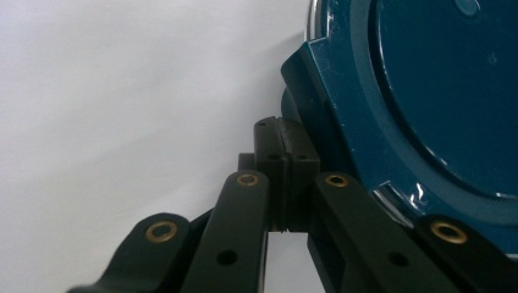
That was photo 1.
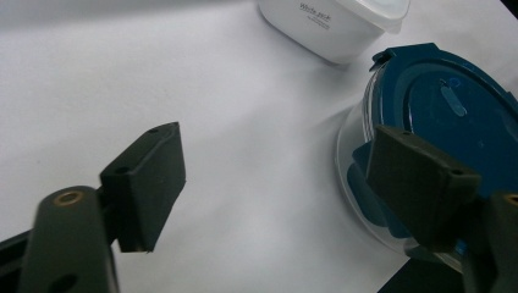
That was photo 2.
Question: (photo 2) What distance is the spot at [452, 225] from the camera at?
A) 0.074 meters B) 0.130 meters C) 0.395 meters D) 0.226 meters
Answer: A

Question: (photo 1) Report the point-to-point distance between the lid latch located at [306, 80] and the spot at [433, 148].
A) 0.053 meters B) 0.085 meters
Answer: A

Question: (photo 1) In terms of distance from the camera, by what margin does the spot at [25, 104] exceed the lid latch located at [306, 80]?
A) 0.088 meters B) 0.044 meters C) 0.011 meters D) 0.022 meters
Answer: D

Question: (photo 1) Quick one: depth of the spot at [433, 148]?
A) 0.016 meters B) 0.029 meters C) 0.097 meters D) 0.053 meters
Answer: C

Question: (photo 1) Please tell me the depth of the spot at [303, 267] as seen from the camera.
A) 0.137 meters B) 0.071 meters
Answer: A

